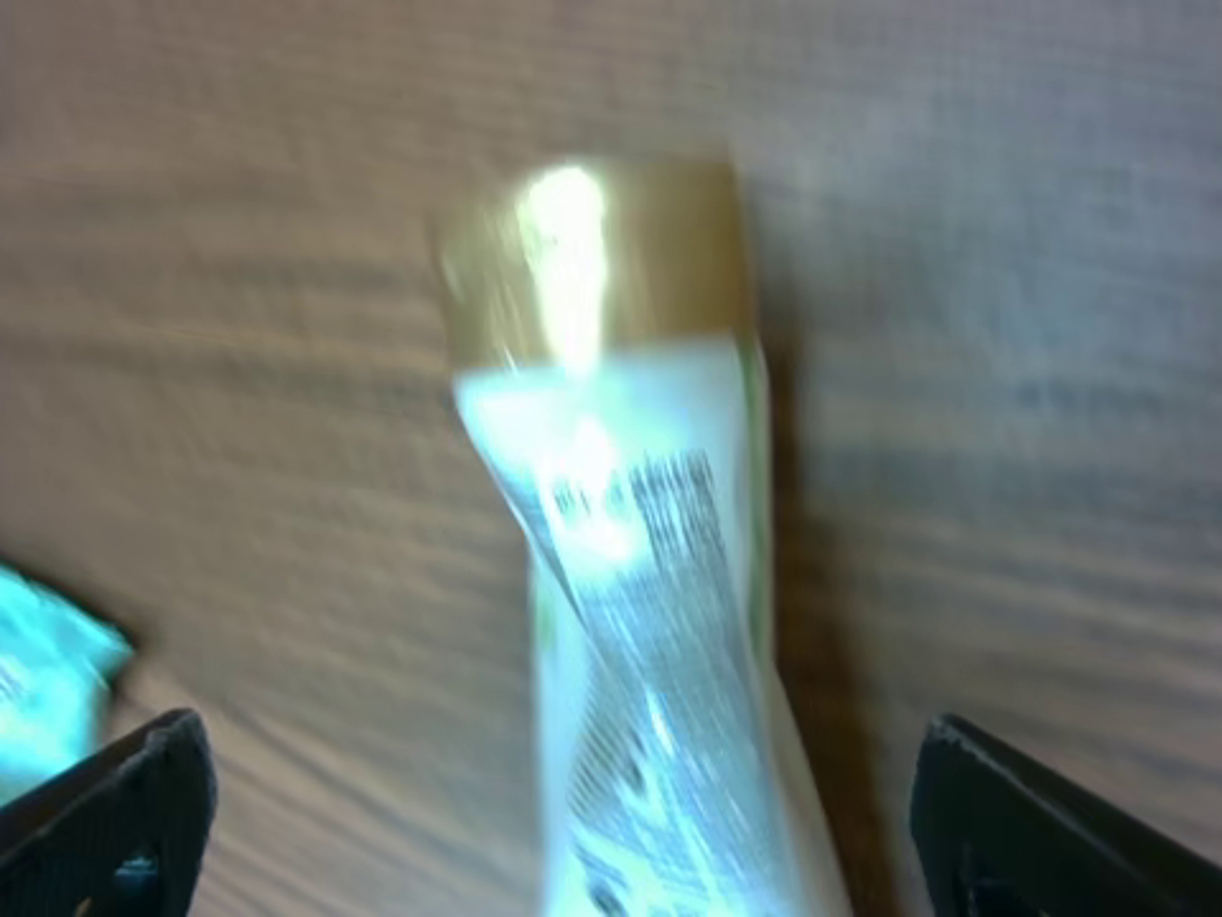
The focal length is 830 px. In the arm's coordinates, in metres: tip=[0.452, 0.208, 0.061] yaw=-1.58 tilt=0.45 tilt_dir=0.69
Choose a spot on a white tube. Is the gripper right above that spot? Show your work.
White tube: pixel (612, 408)
Where the gripper would land: (601, 695)
Gap right in the image ≈ 0.002 m
Gap up in the image ≈ 0.040 m
Image right, in the arm's axes = (cos(yaw), sin(yaw)) = (cos(-1.58), sin(-1.58)) = (-0.009, -1.000)
Image up, in the arm's axes = (-sin(yaw), cos(yaw)) = (1.000, -0.009)
Move = gap right × image right + gap up × image up = 0.002 × (-0.009, -1.000) + 0.040 × (1.000, -0.009) = (0.040, -0.002) m
Goal = tip + move = (0.452, 0.208) + (0.040, -0.002) = (0.492, 0.206) m
Length of the move = √(0.040² + (-0.002)²) = 0.040 m
Lined up (within 0.02 m)? 0.040 ≥ 0.02, so no
